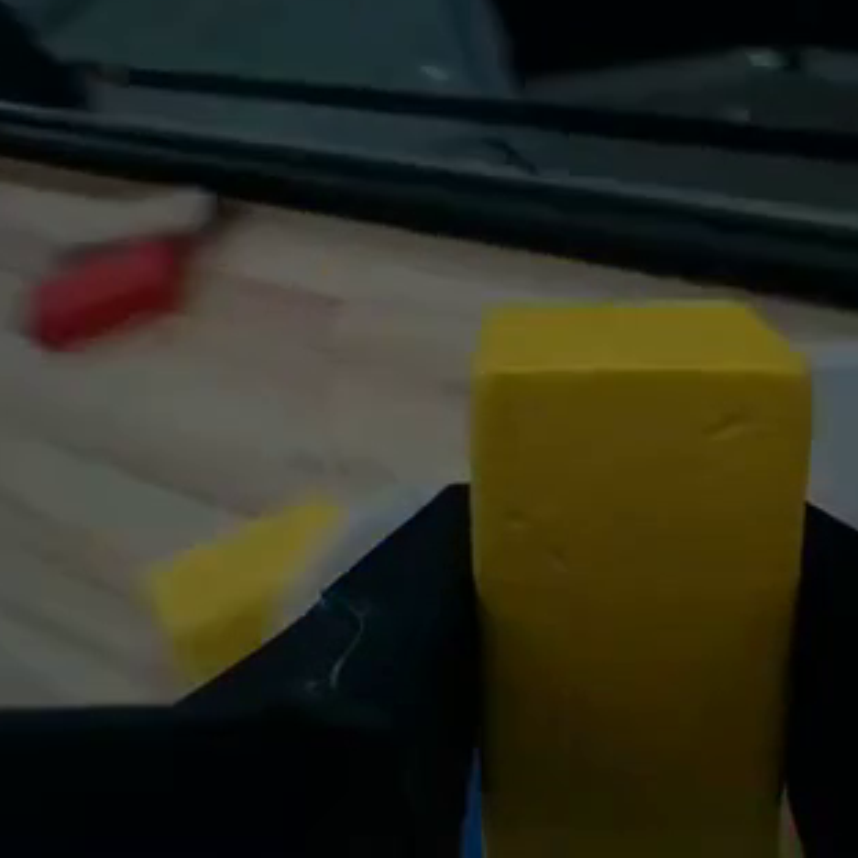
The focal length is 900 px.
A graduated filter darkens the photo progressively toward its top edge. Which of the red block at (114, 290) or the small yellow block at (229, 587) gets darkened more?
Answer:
the red block
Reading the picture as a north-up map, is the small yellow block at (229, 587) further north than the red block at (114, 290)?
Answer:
no
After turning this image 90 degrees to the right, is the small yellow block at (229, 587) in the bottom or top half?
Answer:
top
